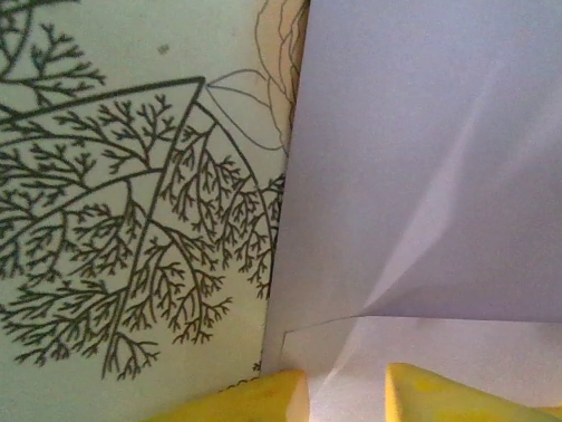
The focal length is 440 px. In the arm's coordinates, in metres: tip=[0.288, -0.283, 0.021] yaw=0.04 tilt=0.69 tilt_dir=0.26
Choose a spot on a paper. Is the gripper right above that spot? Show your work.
Paper: pixel (452, 181)
Where the gripper would land: (330, 375)
Error right in the picture ~ 0.037 m
Error up in the picture ~ 0.040 m
Picture right, in the arm's axes = (cos(yaw), sin(yaw)) = (cos(0.04), sin(0.04)) = (0.999, 0.040)
Picture up, in the arm's axes = (-sin(yaw), cos(yaw)) = (-0.040, 0.999)
Move = error right * picture right + error up * picture up = 0.037 * (0.999, 0.040) + 0.040 * (-0.040, 0.999) = (0.035, 0.041) m
Target = tip + move = (0.288, -0.283) + (0.035, 0.041) = (0.323, -0.242) m
Distance to move = sqrt(0.035**2 + 0.041**2) = 0.054 m
Lined up (within 0.02 m)? 0.054 >= 0.02, so no
